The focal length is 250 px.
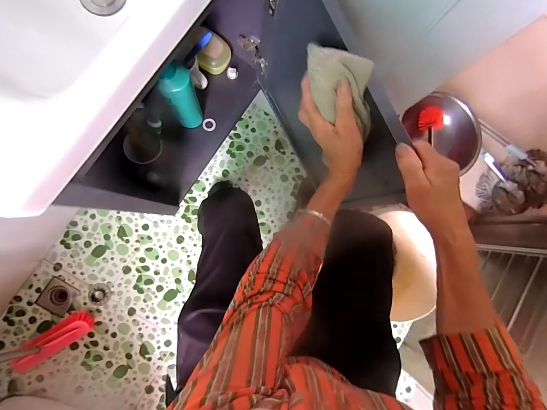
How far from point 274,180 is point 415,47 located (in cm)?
62.7

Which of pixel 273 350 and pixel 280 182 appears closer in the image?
pixel 273 350

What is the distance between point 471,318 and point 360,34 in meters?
0.48

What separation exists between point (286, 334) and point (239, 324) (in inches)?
2.16

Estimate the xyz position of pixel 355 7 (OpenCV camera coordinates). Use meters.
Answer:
(0.141, -0.340, 0.427)

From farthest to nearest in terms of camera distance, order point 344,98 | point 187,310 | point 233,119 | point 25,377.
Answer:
point 25,377, point 233,119, point 187,310, point 344,98

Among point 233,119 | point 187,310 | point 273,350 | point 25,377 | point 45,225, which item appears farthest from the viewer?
point 45,225

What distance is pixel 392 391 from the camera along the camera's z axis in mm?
437

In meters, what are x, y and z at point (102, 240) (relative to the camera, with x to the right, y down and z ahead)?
(-0.625, 0.131, 0.909)

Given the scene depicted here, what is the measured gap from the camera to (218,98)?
68.9 centimetres

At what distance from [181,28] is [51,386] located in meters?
1.17

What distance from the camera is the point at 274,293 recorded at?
31.8 centimetres

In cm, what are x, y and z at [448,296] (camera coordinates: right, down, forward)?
(21.4, 11.2, 30.5)

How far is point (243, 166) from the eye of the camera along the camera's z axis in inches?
38.49

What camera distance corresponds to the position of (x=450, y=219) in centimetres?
29.6

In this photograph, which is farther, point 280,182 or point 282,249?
point 280,182

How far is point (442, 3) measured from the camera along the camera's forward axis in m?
0.37

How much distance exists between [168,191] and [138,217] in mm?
378

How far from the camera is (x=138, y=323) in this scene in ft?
2.90

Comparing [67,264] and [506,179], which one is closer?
[67,264]

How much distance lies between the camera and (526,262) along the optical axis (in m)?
0.78

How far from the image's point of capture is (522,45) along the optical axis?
127.5 cm

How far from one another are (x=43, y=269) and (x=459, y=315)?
119.2cm
